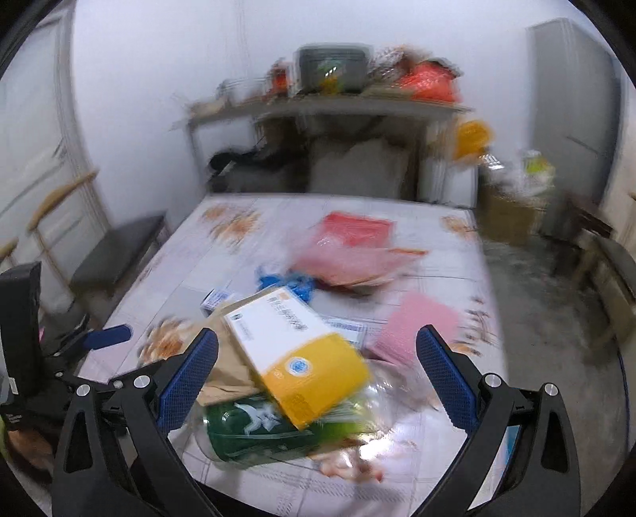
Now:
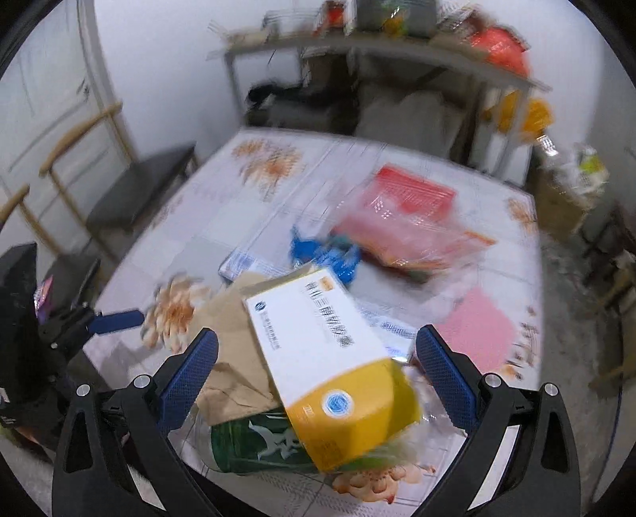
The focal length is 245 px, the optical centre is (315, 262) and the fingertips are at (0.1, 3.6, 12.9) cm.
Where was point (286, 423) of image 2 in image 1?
[266, 401]
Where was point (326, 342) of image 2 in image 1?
[287, 330]
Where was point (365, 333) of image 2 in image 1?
[319, 324]
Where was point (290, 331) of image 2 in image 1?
[260, 328]
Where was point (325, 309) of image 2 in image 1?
[284, 311]
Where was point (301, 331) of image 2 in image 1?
[268, 327]
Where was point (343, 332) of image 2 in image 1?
[299, 323]
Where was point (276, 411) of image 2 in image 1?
[257, 395]
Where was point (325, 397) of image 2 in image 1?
[288, 362]
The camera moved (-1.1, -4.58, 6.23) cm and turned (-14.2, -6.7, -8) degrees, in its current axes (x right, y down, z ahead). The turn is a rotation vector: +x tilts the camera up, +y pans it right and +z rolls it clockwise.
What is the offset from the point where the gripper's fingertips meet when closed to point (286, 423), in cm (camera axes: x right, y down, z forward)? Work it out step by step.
Same point in image 1: (266, 401)
Lens distortion: too large to triangulate
Depth by eye ≈ 13.6 cm
Right of the camera ≈ -1.9 cm
Down from the camera ≈ 10.6 cm
From the fingertips = (right, down, depth) - fingertips = (-1.9, 10.6, 13.6) - (0.1, 3.6, 12.9) = (-2.0, 7.0, 0.7) cm
Between the fingers? no
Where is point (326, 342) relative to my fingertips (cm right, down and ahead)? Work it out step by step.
Same point in image 1: (287, 330)
Lens distortion: small
Corrected for the turn = (287, 330) rotated by (14.2, 6.7, 8) degrees = (312, 265)
Disparity in y = 265 - 342 = -77 px
Pixels from centre = 265 - 262 = 3 px
Depth = (focal length × move down - pixels from centre × move ahead) / disparity = (245 × (-4.58) - 3 × 6.23) / (-77) = (-1122.1 - 18.69) / (-77) = -1140.79 / (-77) = 14.8 cm
Right of the camera ≈ 0.7 cm
Down from the camera ≈ 5.0 cm
From the fingertips = (right, down, depth) - fingertips = (0.7, 5.0, 14.8) - (0.1, 3.6, 12.9) = (0.6, 1.4, 1.9) cm
Between the fingers? maybe
